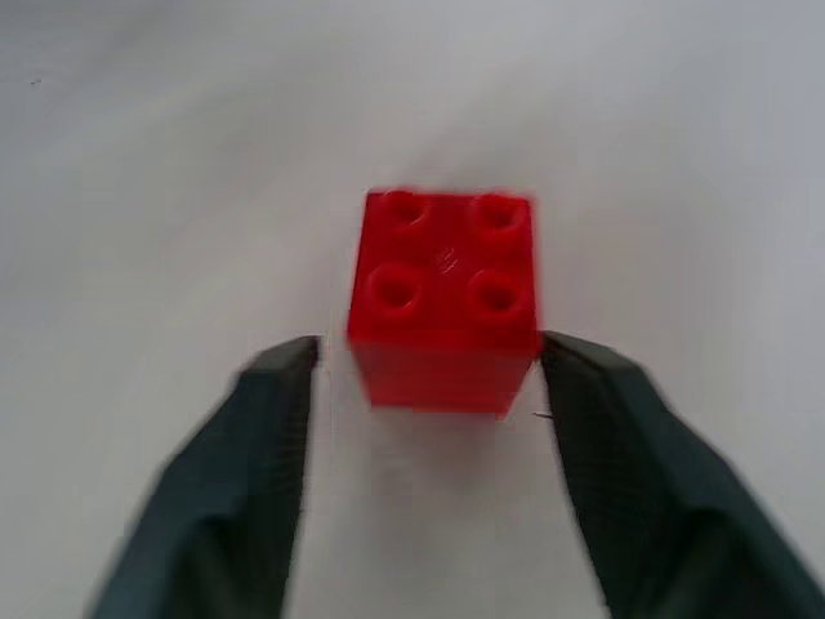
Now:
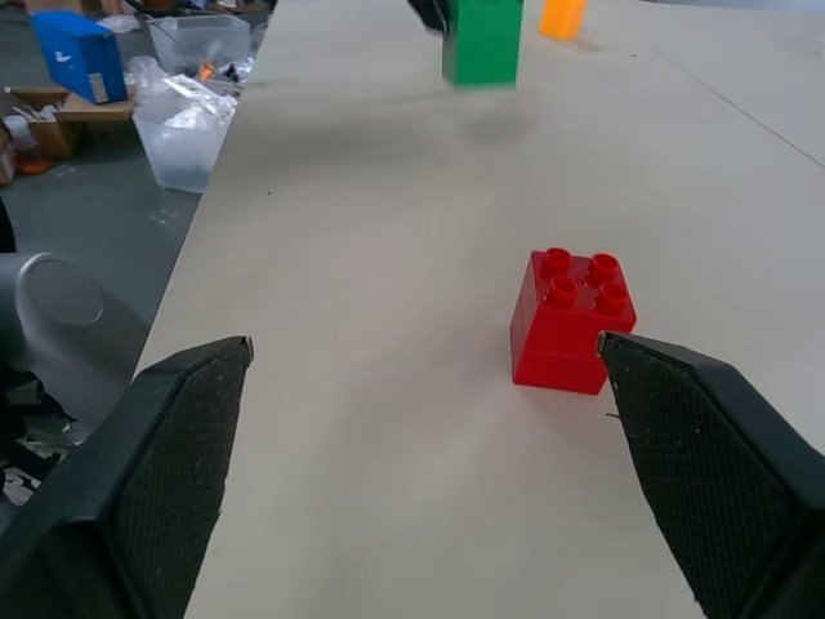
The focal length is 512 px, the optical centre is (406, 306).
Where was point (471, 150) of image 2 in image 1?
out of view
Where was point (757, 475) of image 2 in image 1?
on the gripper
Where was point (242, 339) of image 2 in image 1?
on the gripper
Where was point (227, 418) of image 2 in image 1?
on the gripper
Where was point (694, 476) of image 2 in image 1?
on the gripper
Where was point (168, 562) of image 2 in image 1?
on the gripper
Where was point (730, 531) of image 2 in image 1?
on the gripper
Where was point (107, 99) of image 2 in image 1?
out of view
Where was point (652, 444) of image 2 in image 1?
on the gripper
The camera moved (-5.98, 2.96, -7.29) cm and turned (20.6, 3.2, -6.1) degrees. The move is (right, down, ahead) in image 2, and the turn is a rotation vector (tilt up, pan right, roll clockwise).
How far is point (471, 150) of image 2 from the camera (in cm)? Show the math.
Same point in image 1: out of view, so can't triangulate
Estimated depth ≈ 32.6 cm
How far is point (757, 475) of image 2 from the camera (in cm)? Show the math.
Same point in image 1: it moves with the camera, so can't triangulate
Estimated depth ≈ 6.0 cm
